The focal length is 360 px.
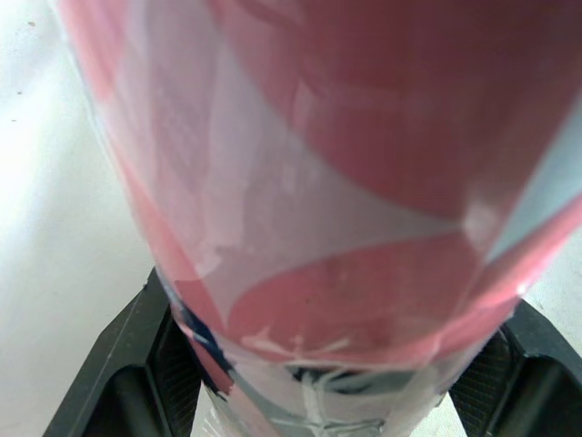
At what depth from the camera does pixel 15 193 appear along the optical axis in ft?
0.42

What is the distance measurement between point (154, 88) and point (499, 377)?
0.259 ft

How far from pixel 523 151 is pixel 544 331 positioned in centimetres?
3.4

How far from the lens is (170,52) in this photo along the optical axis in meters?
0.06

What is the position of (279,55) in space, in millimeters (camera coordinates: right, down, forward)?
(-2, -24, 53)

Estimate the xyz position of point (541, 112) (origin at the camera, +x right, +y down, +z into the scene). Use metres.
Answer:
(0.047, -0.020, 0.066)

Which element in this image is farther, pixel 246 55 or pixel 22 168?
pixel 22 168

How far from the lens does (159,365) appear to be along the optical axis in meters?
0.06

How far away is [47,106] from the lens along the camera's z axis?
0.14 m

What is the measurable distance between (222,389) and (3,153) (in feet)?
0.42

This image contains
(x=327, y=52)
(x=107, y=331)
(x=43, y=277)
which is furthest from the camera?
(x=43, y=277)

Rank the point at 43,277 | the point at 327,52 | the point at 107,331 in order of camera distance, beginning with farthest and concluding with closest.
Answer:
the point at 43,277
the point at 107,331
the point at 327,52

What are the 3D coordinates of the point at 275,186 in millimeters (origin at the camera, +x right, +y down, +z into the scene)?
(-3, -5, 56)

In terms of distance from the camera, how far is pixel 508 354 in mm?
62

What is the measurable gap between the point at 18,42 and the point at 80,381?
0.15 meters

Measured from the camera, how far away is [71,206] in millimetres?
126

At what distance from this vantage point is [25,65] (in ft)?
0.47

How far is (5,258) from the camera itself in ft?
0.40

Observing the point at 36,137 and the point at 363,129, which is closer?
the point at 363,129

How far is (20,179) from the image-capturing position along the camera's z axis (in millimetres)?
130

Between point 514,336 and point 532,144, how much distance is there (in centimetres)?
3.7

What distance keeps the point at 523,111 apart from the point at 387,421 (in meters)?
0.06

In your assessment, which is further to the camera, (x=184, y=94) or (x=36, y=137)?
(x=36, y=137)
